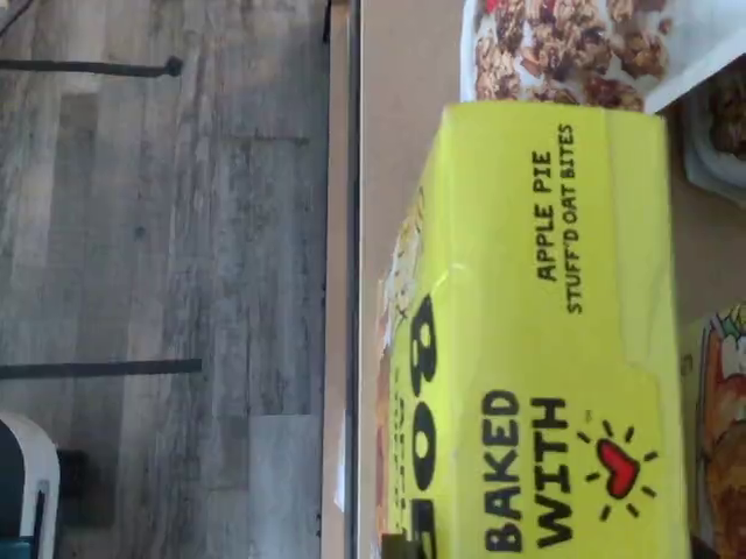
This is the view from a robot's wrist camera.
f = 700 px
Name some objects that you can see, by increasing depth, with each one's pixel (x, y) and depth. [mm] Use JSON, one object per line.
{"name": "white granola bag", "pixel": [634, 55], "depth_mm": 216}
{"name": "colorful snack package", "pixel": [713, 348], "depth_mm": 262}

